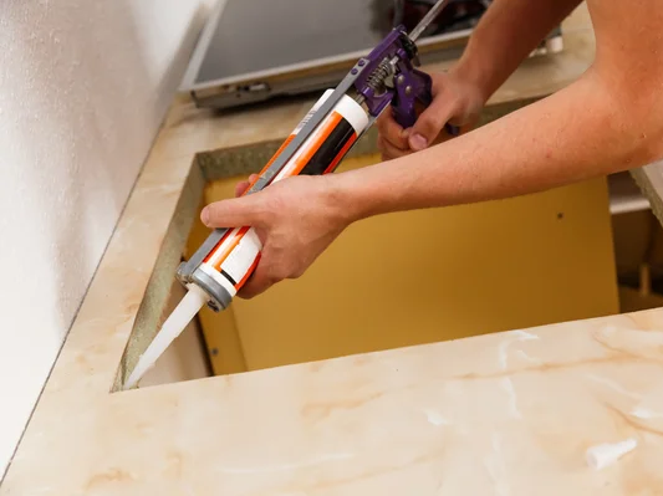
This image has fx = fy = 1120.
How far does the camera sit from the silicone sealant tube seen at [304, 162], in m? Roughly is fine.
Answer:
Around 0.93 meters.
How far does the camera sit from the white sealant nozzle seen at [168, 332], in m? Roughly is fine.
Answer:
Around 0.89 meters.
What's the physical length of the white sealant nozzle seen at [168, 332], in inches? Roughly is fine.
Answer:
close to 4 inches
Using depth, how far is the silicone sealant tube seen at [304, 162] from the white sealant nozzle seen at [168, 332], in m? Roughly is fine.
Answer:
Around 0.18 meters, point to point.
